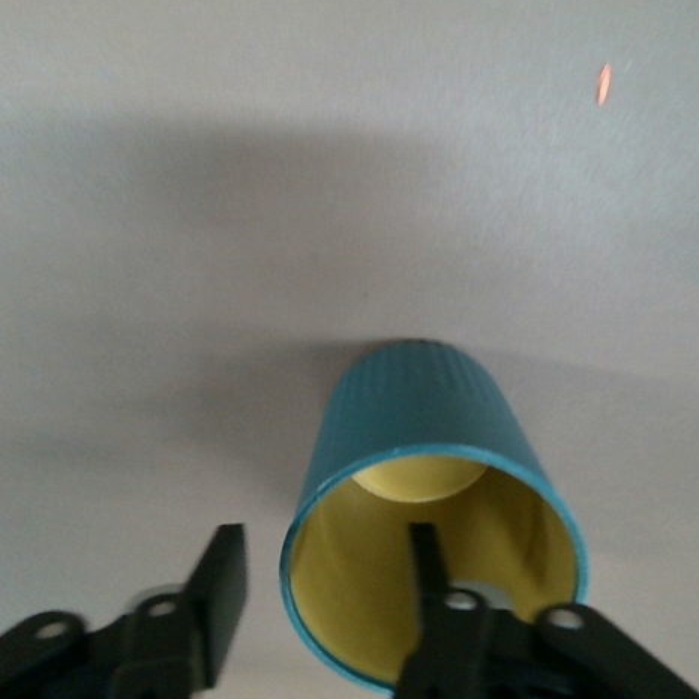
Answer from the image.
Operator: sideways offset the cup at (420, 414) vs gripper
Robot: About 26 mm right, I think.
